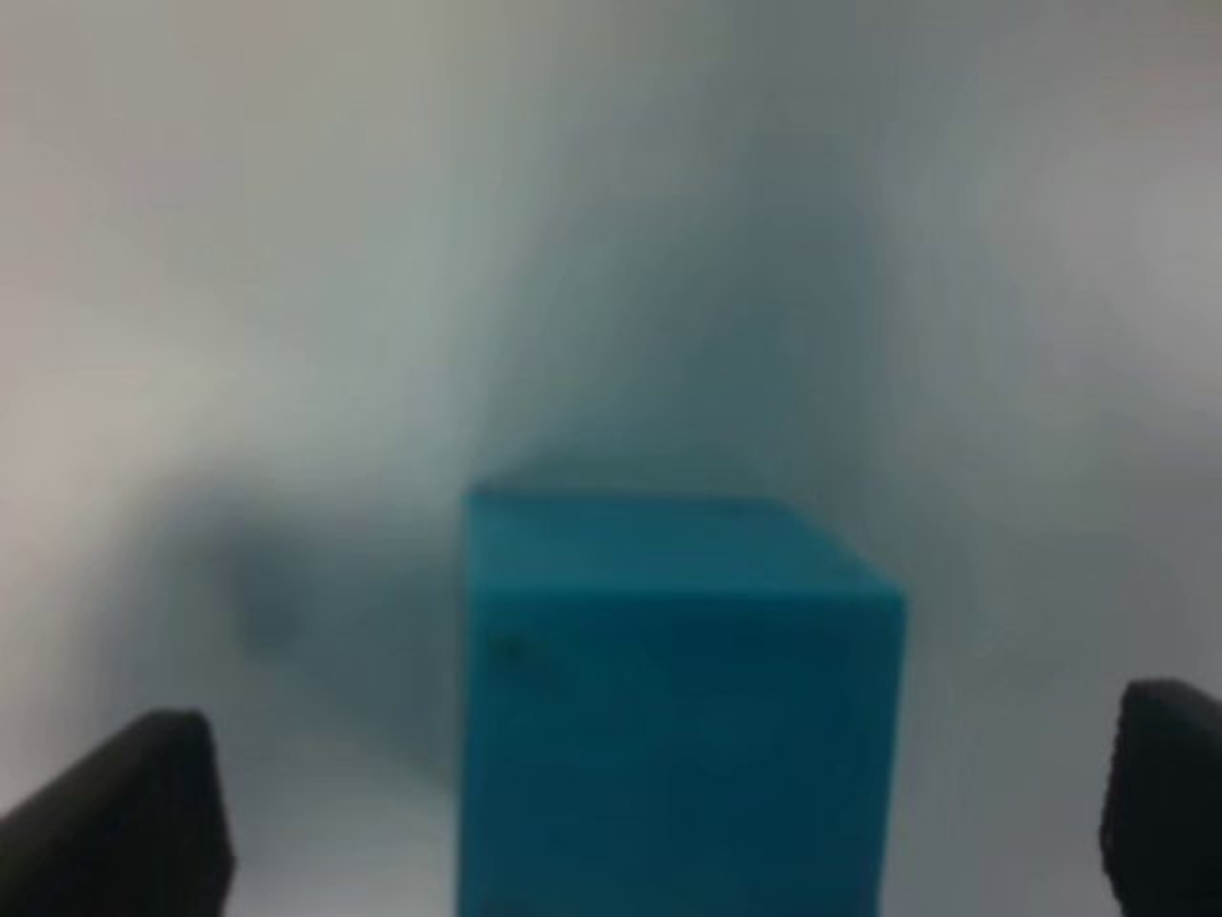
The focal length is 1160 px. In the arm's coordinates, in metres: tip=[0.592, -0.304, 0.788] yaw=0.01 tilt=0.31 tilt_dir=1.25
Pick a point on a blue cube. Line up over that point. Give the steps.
Blue cube: at (678, 700)
Spot straight below the gripper: (639, 749)
Error right in the picture ≈ 0.000 m
Error up in the picture ≈ 0.011 m
Picture right, in the arm's axes = (cos(yaw), sin(yaw)) = (cos(0.01), sin(0.01)) = (1.000, 0.010)
Picture up, in the arm's axes = (-sin(yaw), cos(yaw)) = (-0.010, 1.000)
Move = error right × picture right + error up × picture up = 0.000 × (1.000, 0.010) + 0.011 × (-0.010, 1.000) = (0.000, 0.011) m
Target = tip + move = (0.592, -0.304) + (0.000, 0.011) = (0.592, -0.293) m
Distance to move = √(0.000² + 0.011²) = 0.011 m
Lined up before moving (within 0.02 m)? 0.011 < 0.02, so yes
